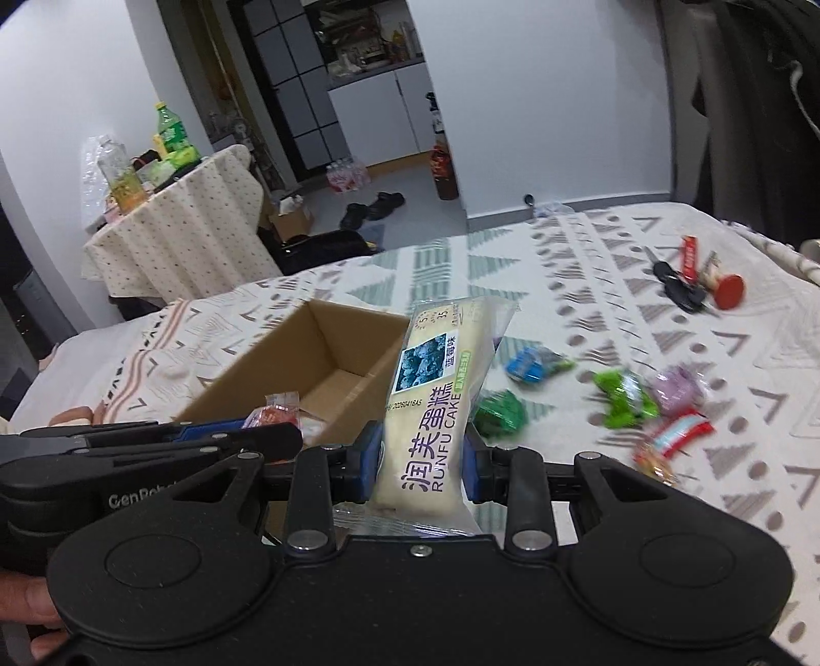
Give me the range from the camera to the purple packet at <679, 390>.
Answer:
26.2 centimetres.
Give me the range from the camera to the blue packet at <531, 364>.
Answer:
32.6 centimetres.
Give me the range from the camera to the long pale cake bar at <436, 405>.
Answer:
13.6 centimetres.
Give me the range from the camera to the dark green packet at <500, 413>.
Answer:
29.4 centimetres.
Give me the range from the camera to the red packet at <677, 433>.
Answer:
24.2 centimetres.
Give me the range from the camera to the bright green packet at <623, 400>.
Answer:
27.5 centimetres.
